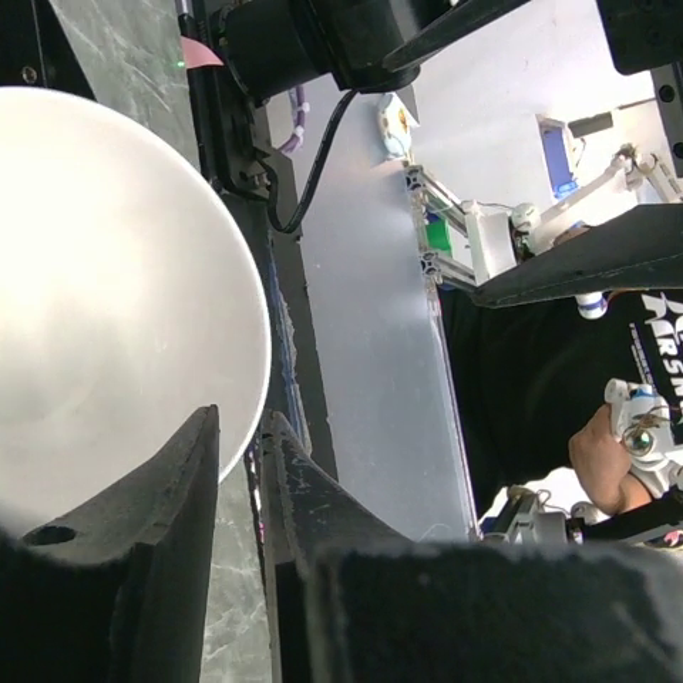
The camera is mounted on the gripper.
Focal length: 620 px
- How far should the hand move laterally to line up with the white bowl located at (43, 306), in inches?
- For the white bowl: 2.3 in left.
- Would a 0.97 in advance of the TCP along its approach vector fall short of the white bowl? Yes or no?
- yes
